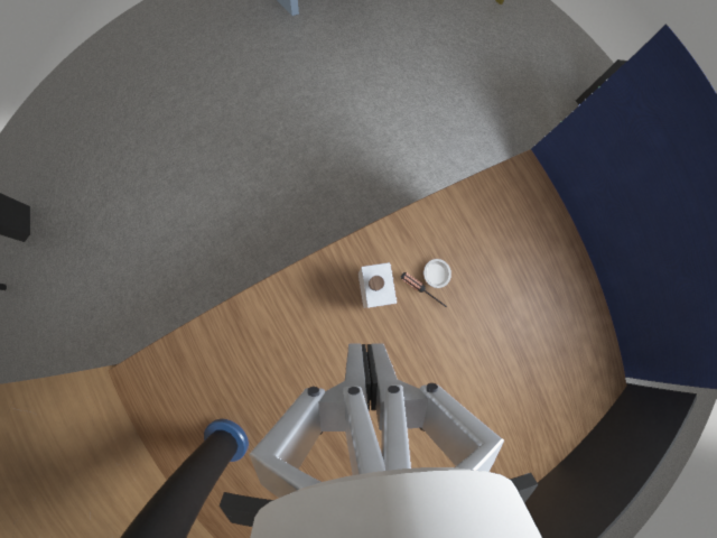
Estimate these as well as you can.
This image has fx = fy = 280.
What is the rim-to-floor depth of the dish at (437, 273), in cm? Approx. 1.0 cm.
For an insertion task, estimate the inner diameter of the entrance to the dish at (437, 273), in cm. Approx. 4.5 cm.
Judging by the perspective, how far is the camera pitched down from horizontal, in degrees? Approx. 81 degrees.
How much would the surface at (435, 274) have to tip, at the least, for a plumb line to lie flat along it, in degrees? Approx. 89 degrees.
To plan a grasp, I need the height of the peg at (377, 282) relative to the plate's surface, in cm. Approx. 1.7 cm.
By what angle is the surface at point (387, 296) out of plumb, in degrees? Approx. 90 degrees.
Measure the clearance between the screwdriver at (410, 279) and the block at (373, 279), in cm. Approx. 3.0 cm.
